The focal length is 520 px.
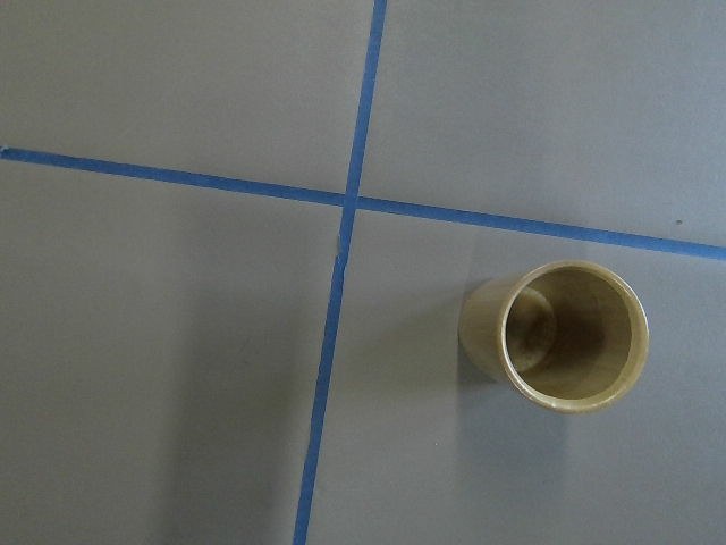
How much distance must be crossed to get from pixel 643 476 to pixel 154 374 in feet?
1.281

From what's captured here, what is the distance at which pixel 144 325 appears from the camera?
41.7 cm

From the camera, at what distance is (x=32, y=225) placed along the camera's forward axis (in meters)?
0.422

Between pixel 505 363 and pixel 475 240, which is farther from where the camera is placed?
pixel 475 240

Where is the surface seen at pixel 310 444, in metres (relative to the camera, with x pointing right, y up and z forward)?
(-0.042, -0.136, 0.410)

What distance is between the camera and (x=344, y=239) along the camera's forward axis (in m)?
0.419

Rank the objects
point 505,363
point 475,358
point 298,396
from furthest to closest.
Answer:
point 298,396 → point 475,358 → point 505,363

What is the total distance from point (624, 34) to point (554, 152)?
11.4cm

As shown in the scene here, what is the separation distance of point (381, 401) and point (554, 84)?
29.0 cm

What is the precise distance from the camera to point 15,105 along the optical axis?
0.428 m

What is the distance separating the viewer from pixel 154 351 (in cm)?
41.6

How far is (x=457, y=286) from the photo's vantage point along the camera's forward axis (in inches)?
16.40

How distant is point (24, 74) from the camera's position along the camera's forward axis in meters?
0.430

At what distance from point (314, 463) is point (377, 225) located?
194 mm

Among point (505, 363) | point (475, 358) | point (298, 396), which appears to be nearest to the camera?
point (505, 363)

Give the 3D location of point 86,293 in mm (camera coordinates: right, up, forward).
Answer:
(-222, -18, 419)

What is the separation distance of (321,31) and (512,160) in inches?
7.39

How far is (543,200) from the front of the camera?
42.0 cm

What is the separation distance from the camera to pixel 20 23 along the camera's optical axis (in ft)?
1.419

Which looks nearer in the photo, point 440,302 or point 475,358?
point 475,358

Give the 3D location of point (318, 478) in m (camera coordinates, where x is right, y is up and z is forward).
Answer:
(-0.036, -0.162, 0.409)

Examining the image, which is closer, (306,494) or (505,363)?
(505,363)

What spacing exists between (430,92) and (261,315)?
0.225m
